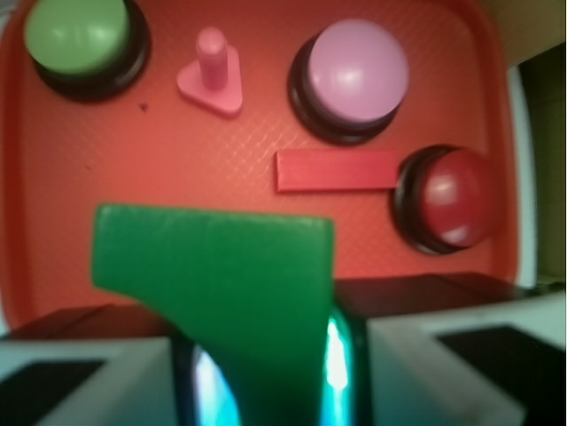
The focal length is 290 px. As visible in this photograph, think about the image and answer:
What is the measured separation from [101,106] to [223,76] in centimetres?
9.4

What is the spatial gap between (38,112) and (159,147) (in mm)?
95

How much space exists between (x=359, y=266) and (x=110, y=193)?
7.73 inches

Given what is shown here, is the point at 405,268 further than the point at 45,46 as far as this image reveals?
Yes

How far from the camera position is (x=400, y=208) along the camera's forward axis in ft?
0.733

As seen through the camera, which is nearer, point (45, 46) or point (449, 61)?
point (45, 46)

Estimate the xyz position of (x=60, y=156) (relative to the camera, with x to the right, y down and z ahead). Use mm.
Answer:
(-152, -44, 204)

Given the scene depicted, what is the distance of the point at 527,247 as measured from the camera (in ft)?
0.871

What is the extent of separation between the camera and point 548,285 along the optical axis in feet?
0.857

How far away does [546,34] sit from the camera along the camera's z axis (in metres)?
0.197

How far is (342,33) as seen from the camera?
0.195 meters

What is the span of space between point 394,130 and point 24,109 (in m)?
0.286

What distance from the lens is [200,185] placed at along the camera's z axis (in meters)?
0.215

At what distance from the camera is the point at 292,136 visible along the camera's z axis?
0.733 ft

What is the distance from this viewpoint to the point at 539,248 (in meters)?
0.268

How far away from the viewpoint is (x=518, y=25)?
22.0 cm

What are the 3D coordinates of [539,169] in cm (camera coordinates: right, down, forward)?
(26.8, -4.8, 26.5)

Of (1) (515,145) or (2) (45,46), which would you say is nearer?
(2) (45,46)

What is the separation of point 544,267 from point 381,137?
0.719ft

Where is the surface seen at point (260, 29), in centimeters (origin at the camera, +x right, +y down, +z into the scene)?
(-0.7, -14.5, 22.0)

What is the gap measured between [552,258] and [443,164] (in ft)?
0.589
